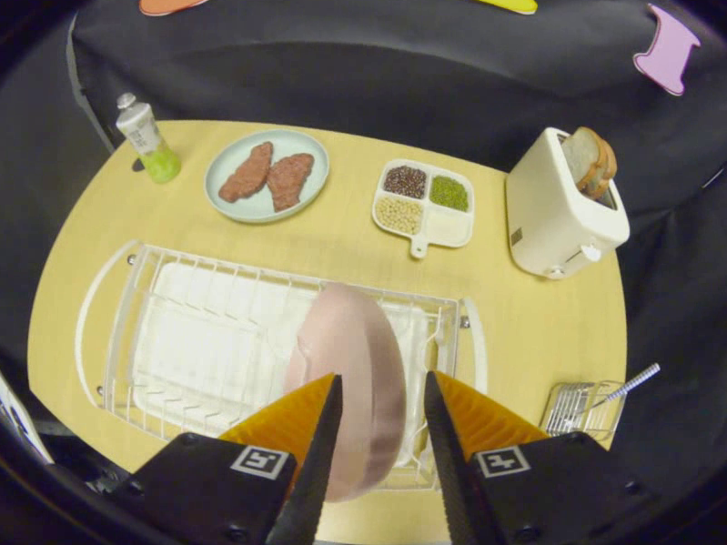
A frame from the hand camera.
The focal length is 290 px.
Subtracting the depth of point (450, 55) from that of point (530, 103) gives 57 millimeters.
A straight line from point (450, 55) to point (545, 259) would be 449 millimeters long.
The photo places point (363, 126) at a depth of 579 millimeters.
